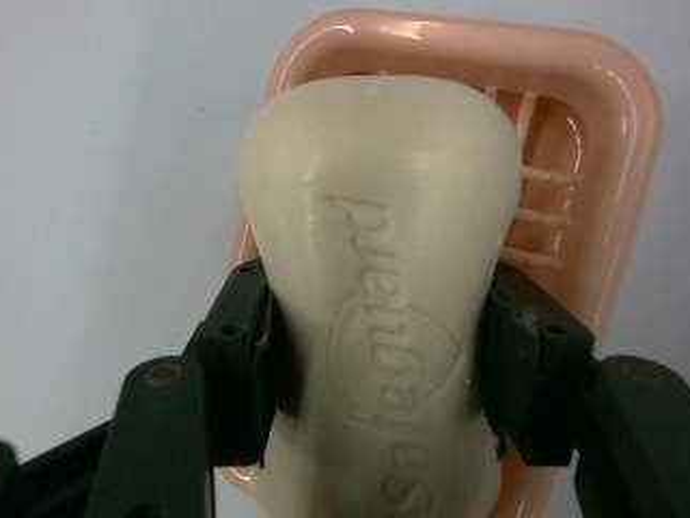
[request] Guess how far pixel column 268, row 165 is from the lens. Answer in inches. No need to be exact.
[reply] 3
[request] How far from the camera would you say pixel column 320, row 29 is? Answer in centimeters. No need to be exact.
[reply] 11
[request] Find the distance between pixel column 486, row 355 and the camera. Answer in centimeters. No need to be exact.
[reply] 8
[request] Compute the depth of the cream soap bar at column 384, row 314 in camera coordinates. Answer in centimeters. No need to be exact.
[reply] 8
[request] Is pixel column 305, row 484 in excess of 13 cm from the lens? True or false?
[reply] false
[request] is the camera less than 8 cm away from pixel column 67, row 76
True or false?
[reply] false
